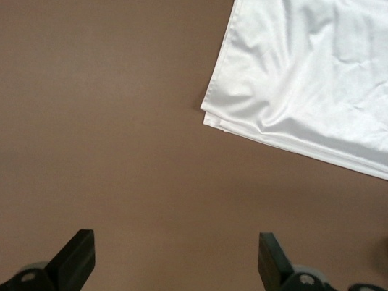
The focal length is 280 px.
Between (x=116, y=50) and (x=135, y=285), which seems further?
(x=135, y=285)

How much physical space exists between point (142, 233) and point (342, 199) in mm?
446

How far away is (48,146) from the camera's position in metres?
0.603

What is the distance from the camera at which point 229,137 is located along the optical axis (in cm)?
59.6

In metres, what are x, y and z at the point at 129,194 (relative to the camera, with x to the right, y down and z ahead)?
(-0.140, 0.107, 0.615)

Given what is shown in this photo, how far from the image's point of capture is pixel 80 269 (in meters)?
0.135

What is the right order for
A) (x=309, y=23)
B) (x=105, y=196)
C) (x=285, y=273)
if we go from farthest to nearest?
(x=105, y=196)
(x=309, y=23)
(x=285, y=273)

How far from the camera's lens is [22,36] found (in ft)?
1.880

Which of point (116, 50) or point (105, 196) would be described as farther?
point (105, 196)

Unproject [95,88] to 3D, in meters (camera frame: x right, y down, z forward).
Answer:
(-0.208, -0.120, 0.586)

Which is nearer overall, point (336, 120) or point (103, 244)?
point (336, 120)

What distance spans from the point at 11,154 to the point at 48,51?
237 millimetres

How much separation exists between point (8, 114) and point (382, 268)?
0.892 meters

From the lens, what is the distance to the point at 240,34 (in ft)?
1.856

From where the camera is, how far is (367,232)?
62.0 cm

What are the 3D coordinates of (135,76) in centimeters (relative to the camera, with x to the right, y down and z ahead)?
(-12.3, -14.4, 58.2)

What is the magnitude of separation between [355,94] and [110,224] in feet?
1.955

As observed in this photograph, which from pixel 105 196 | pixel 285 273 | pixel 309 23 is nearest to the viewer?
pixel 285 273

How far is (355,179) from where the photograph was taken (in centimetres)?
60.4

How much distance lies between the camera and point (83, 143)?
0.602m

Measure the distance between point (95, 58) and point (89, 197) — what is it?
29.9cm

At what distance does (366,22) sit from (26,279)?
68.4 cm

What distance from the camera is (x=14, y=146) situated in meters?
0.604
